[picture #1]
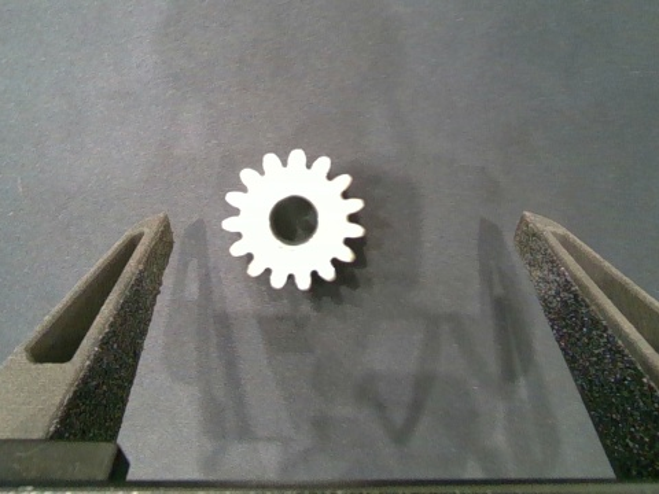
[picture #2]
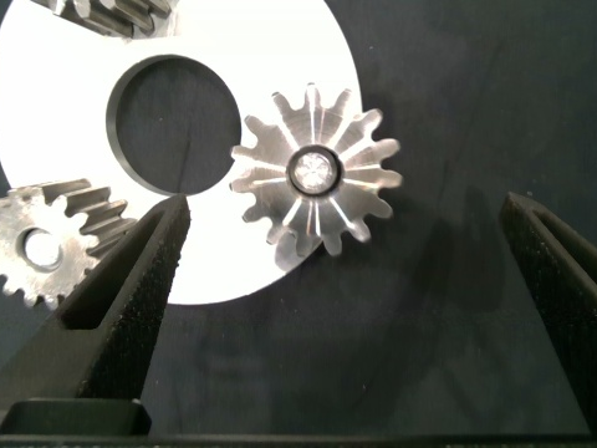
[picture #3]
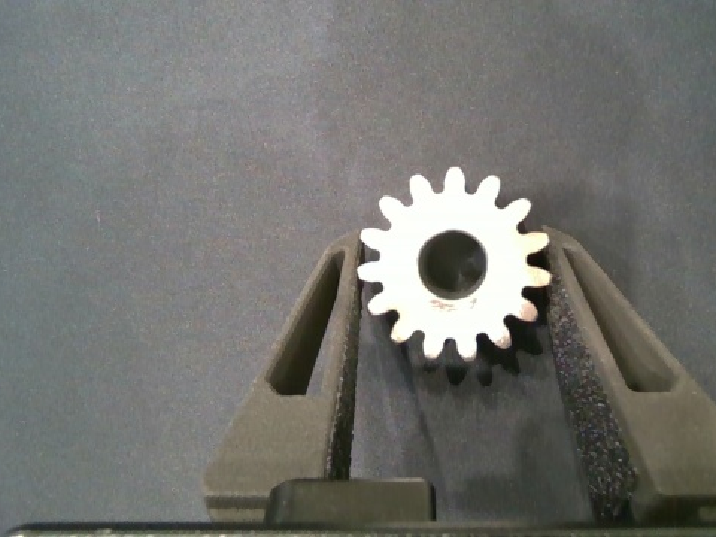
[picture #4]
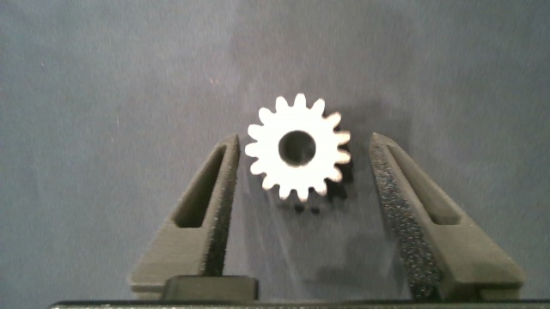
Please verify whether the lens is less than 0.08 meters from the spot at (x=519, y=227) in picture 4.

No

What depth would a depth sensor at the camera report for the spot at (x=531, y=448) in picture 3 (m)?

Roughly 0.123 meters

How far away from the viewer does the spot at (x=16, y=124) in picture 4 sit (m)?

Roughly 0.157 meters

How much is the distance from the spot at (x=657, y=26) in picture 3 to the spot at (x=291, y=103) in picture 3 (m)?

Roughly 0.095 meters

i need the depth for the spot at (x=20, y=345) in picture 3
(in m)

Roughly 0.157 meters

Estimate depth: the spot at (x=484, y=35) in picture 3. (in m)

Roughly 0.122 meters

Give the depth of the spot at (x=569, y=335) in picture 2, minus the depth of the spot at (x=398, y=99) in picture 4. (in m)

-0.039 meters

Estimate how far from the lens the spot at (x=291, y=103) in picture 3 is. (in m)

Roughly 0.134 meters

